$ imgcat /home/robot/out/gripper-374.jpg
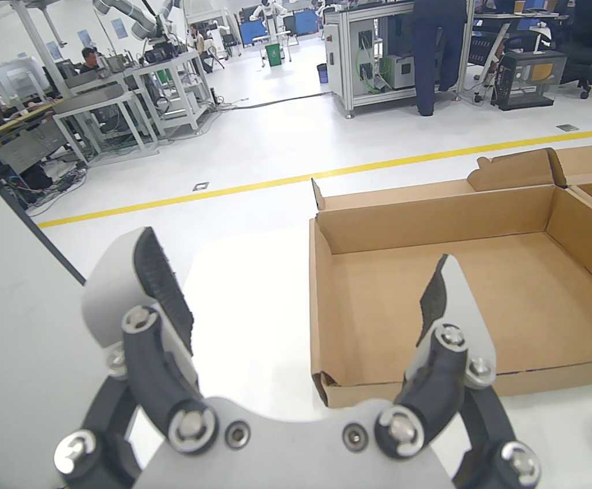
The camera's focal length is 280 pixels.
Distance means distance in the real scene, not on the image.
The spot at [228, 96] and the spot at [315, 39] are 2.82 metres apart.
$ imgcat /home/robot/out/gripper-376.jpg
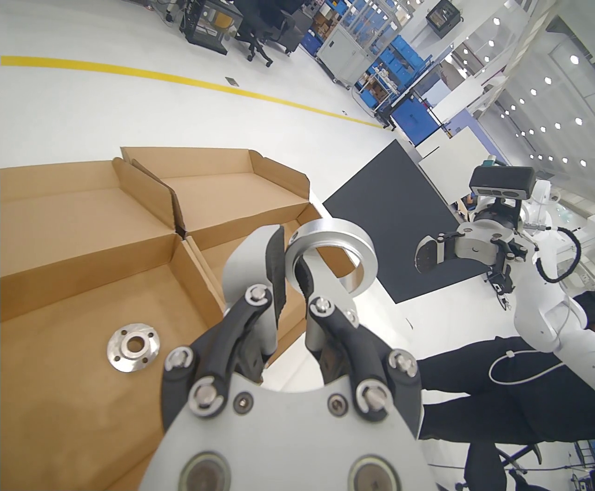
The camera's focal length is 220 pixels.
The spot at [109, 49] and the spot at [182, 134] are 0.85 metres apart.
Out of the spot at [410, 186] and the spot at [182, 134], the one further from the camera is the spot at [182, 134].
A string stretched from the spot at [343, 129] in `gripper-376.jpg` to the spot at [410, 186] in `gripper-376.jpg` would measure 3.37 metres.
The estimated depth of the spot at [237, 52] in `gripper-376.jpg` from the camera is 2.72 metres.
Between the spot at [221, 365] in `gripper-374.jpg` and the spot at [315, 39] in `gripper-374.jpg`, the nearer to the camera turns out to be the spot at [221, 365] in `gripper-374.jpg`.
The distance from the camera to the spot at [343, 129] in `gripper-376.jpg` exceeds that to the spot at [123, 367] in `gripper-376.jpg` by 3.62 metres.
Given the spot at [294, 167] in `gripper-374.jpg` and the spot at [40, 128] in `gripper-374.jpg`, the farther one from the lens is the spot at [40, 128] in `gripper-374.jpg`.
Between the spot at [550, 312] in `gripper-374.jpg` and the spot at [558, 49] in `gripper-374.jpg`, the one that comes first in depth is the spot at [550, 312] in `gripper-374.jpg`.
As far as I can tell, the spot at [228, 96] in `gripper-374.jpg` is 4.33 metres from the camera.
